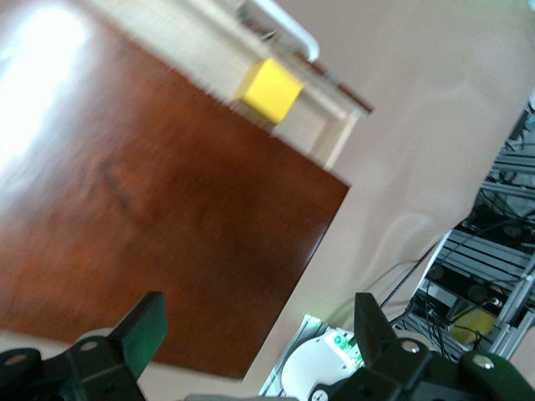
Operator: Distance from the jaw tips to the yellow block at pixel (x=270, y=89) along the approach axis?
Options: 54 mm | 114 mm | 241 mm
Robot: 241 mm
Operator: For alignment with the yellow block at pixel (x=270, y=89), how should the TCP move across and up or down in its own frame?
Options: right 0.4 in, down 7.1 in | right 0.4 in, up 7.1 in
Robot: right 0.4 in, up 7.1 in
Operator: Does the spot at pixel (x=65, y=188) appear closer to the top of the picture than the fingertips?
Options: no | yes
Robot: yes
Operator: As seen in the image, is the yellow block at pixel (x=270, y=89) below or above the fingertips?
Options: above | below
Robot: above
